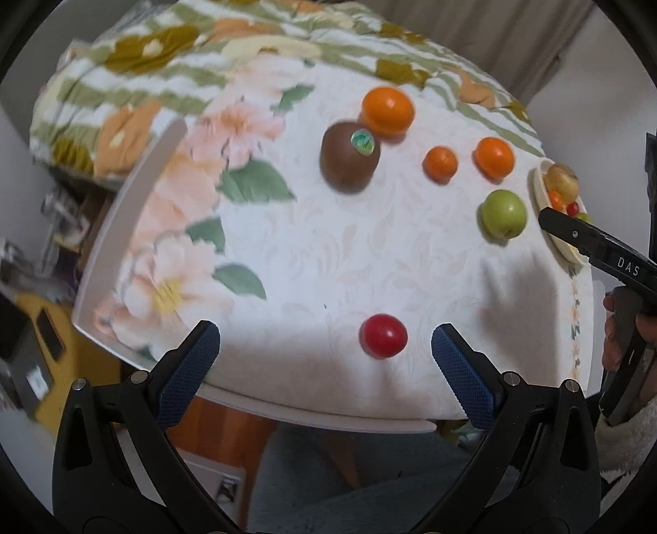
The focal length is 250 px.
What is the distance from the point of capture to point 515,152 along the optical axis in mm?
324

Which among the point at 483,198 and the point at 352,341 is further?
the point at 483,198

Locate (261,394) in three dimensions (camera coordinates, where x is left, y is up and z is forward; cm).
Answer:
(4.5, -9.9, 15.1)

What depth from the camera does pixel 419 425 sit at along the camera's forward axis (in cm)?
14.3

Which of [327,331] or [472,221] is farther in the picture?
[472,221]

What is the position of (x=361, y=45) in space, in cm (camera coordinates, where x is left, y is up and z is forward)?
(-11.0, 66.0, 60.8)

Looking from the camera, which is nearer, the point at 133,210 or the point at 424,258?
the point at 133,210

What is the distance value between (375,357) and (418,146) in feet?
0.76

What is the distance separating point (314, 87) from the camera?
0.27m

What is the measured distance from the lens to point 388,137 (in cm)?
25.6

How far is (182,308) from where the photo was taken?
0.16 meters

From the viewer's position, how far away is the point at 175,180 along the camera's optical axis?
0.625 feet

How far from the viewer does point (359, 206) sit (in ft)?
0.72

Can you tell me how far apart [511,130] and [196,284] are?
1044 mm

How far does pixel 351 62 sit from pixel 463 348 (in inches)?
29.62

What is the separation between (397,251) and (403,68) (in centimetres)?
69.0

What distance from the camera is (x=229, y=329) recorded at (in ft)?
0.54

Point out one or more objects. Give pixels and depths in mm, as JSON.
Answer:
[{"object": "small red fruit", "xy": [383, 336], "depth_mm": 160}, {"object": "desk", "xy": [369, 263], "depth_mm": 202}]
